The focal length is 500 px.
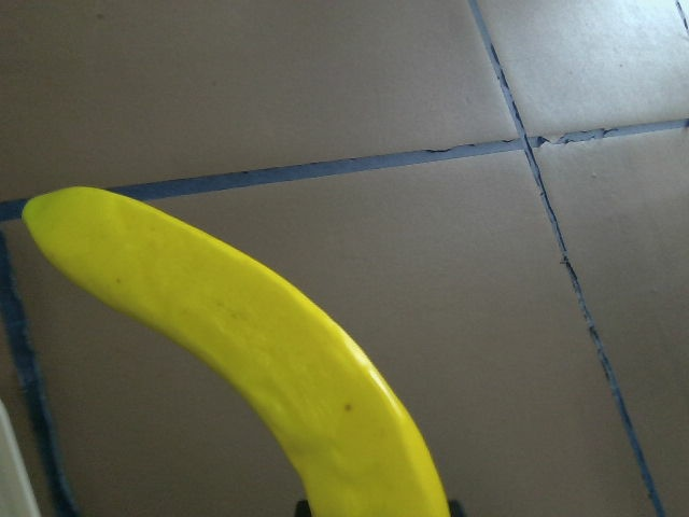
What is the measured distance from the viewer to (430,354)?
1.135 feet

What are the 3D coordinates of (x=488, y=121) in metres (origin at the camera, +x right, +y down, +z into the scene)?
(0.123, -0.120, 0.429)

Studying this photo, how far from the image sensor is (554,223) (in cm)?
43.8

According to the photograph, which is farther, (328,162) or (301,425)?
(328,162)

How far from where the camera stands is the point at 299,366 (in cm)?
13.4

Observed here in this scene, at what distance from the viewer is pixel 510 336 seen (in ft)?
1.260

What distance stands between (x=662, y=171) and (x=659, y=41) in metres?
0.189

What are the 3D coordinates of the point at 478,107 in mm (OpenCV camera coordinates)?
(114, -132, 428)

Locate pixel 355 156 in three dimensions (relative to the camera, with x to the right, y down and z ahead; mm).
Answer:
(8, -74, 356)

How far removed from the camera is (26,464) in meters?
0.230

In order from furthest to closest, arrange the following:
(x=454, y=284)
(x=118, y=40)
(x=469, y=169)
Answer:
(x=469, y=169), (x=454, y=284), (x=118, y=40)

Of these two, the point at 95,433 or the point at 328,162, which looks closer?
the point at 95,433

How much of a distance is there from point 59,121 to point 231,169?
3.76 inches

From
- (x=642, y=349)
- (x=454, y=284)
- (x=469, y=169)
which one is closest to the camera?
(x=454, y=284)

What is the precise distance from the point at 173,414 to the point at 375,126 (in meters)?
0.238

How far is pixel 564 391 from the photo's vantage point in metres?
0.396

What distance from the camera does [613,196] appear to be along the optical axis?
488 mm

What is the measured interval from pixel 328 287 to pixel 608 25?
1.575 ft

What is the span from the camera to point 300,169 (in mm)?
333

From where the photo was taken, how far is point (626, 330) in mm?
449

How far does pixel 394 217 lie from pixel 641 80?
0.402m

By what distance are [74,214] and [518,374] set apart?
32.6 cm

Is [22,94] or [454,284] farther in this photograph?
[454,284]
